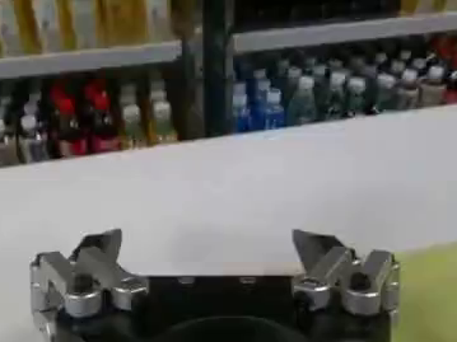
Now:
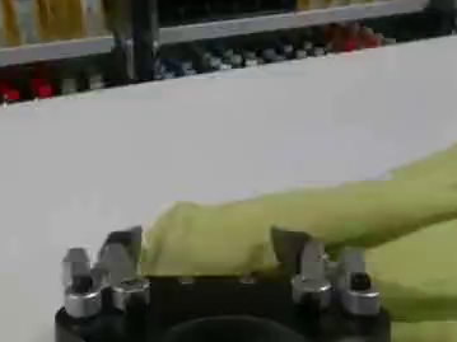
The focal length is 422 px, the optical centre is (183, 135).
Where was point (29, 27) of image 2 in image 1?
[87, 30]
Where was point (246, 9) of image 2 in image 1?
[337, 13]
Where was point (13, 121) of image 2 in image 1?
[46, 190]
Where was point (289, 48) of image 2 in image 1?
[383, 58]
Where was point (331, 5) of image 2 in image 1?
[444, 9]
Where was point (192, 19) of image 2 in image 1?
[273, 24]
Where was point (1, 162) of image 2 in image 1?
[19, 272]
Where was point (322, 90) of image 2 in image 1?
out of view
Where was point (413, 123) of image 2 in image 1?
out of view
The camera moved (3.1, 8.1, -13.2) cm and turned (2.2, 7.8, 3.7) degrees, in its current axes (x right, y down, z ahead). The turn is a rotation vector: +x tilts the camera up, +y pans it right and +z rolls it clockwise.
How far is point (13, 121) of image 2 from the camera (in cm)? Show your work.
Match in image 1: (46, 190)
Lens distortion: small
Corrected for the turn = (46, 190) rotated by (-2.2, -7.8, -3.7) degrees = (-17, 221)
Parallax in y = 221 - 121 = 100 px
Pixels from centre = 221 - 135 = 86 px
Depth = (focal length · move down - pixels from centre · move ahead) / parallax = (422 · 8.1 - 86 · (-13.2)) / 100 = (3418.2 - (-1135.2)) / 100 = 4553.4 / 100 = 45.5 cm
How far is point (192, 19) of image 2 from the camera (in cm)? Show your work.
Match in image 1: (273, 24)
Lens distortion: small
Corrected for the turn = (273, 24) rotated by (-2.2, -7.8, -3.7) degrees = (207, 39)
Parallax in y = 39 - 19 = 20 px
Pixels from centre = 39 - 135 = -96 px
Depth = (focal length · move down - pixels from centre · move ahead) / parallax = (422 · 8.1 - (-96) · (-13.2)) / 20 = (3418.2 - 1267.2) / 20 = 2151 / 20 = 107.5 cm
